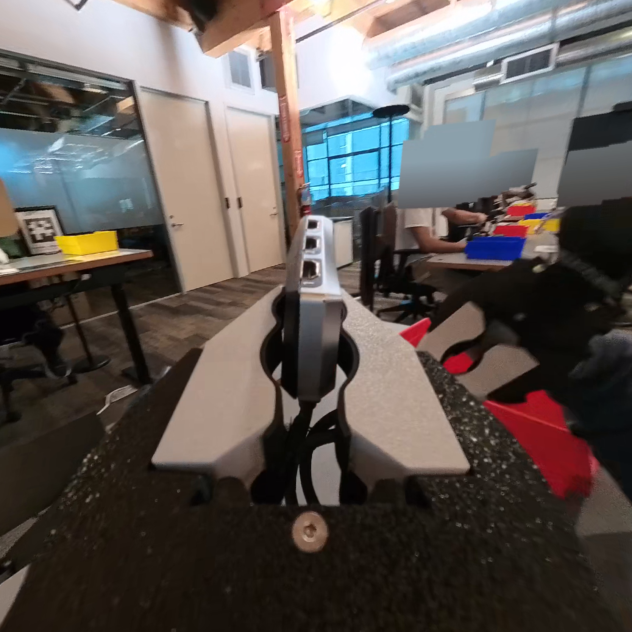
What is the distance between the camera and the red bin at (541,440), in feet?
1.1
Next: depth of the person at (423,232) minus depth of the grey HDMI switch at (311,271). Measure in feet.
6.5
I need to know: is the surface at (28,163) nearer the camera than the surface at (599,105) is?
Yes
